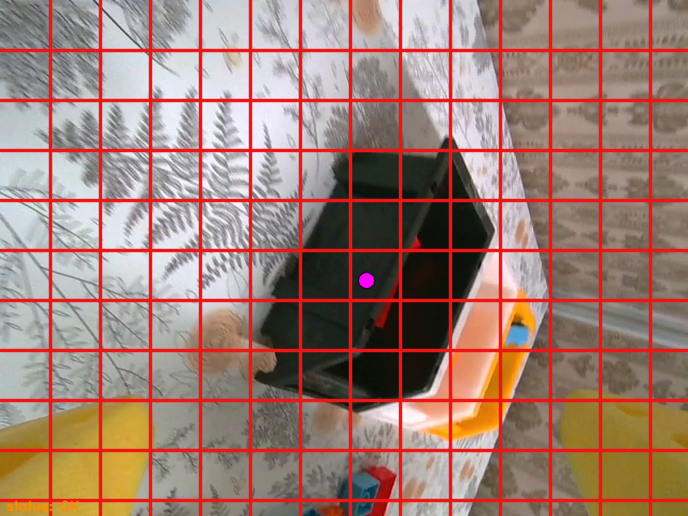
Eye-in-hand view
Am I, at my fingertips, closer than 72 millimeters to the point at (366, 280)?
no
